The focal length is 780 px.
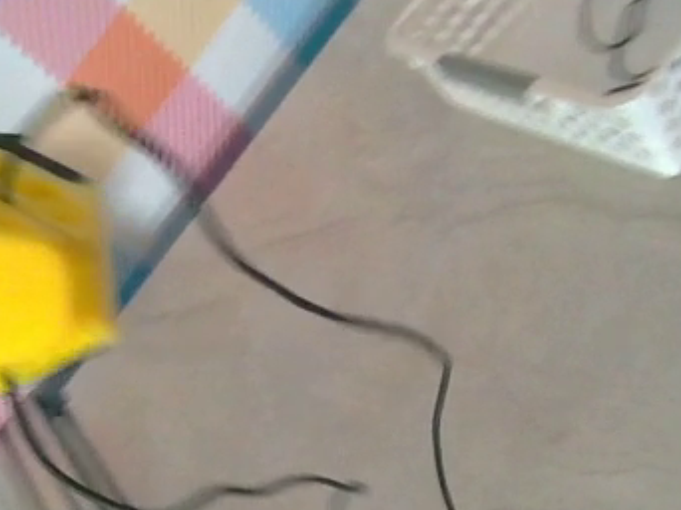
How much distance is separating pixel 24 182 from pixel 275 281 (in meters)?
0.48

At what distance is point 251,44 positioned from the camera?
77.9 cm

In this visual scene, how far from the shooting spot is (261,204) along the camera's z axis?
690 mm

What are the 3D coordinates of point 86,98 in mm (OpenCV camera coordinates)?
(-230, -143, 692)

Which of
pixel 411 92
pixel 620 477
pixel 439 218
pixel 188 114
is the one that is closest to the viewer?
pixel 620 477

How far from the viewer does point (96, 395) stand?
684 millimetres

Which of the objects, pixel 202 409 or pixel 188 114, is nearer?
pixel 202 409

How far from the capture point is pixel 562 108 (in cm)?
47.0

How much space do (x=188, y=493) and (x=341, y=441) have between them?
134 mm

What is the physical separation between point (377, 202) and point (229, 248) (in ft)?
0.49

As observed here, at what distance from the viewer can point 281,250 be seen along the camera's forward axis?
642 millimetres

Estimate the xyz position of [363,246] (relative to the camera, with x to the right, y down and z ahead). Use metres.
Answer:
(0.016, -0.006, 0.591)

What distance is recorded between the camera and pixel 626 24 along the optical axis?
0.55 meters

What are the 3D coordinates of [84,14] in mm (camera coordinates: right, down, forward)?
(-223, -210, 668)

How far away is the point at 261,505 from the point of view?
0.51 metres

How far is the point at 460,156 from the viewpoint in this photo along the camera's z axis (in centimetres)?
58.2

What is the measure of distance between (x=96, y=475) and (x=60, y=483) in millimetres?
46

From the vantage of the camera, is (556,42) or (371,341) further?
(556,42)

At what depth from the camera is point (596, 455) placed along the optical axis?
41.4 centimetres

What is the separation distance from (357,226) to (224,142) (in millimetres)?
249

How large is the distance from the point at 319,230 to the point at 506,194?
15.4cm

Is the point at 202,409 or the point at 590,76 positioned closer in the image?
the point at 590,76

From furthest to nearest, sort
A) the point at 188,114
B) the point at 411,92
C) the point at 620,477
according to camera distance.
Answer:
the point at 188,114 > the point at 411,92 > the point at 620,477
